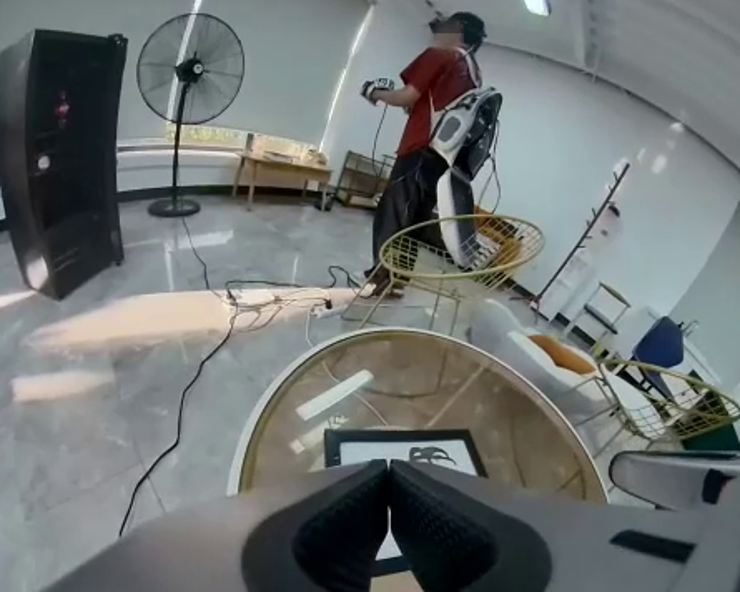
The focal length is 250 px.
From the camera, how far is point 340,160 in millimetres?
3129

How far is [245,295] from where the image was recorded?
1.092 metres

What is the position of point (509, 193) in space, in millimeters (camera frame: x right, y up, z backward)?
(1584, 1231, -2624)

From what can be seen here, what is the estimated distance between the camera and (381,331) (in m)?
0.449

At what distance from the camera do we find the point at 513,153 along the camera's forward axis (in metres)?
2.503

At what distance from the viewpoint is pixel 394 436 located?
0.264m

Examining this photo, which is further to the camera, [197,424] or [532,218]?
[532,218]

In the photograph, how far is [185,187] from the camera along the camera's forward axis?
201.4cm

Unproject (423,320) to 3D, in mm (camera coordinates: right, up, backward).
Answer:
(312, -139, -1444)

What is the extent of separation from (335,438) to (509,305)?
2427 mm

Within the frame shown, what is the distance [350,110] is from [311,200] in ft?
4.009

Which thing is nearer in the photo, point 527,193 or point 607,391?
point 607,391

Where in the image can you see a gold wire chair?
(461, 253)

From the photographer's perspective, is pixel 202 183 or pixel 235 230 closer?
pixel 235 230

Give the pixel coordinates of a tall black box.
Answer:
[57, 158]

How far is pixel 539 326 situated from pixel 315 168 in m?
2.601

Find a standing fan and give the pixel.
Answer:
(190, 72)

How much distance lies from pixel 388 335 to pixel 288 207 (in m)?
2.453

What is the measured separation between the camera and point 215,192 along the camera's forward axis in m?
2.247

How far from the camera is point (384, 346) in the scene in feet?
1.465
